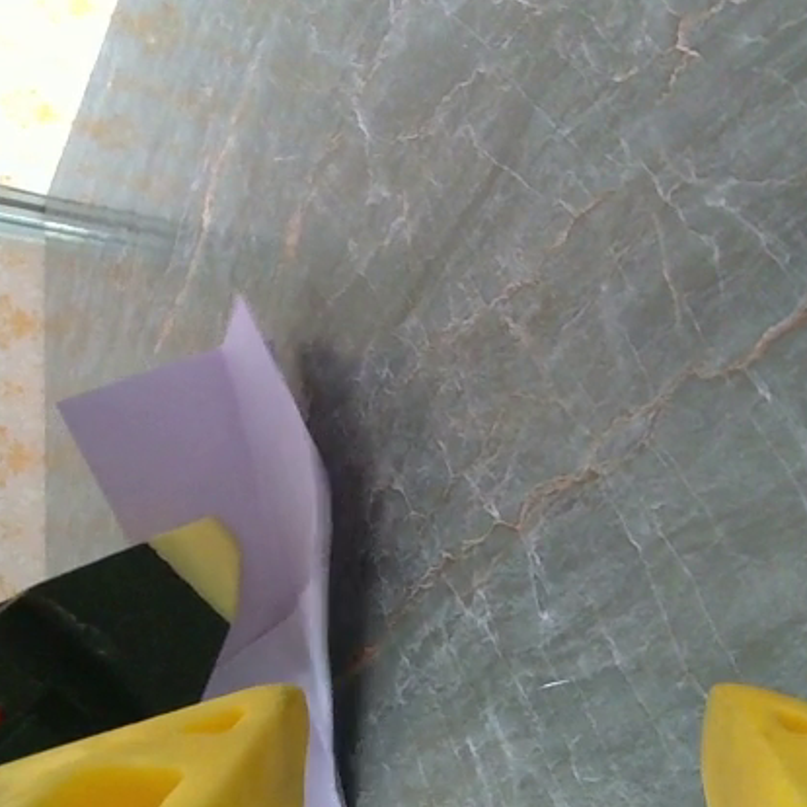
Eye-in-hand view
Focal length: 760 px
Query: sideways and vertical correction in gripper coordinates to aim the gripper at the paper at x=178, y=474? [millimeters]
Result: Left by 109 millimeters and down by 50 millimeters.
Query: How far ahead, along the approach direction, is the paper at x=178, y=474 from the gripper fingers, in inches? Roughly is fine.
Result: 6 inches.
